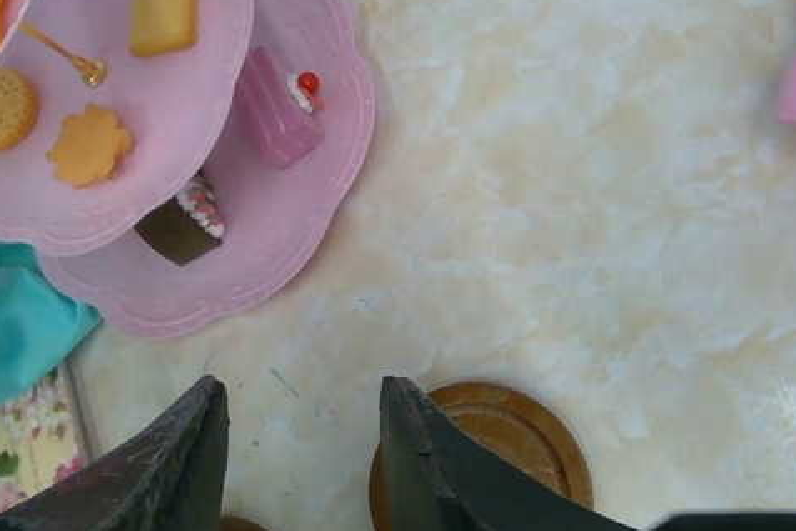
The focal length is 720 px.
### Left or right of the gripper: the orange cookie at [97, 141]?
Left.

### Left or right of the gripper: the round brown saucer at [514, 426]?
Right.

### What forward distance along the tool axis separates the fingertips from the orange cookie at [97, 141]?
Roughly 8.1 inches.

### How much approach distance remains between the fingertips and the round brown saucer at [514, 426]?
Roughly 3.7 inches.

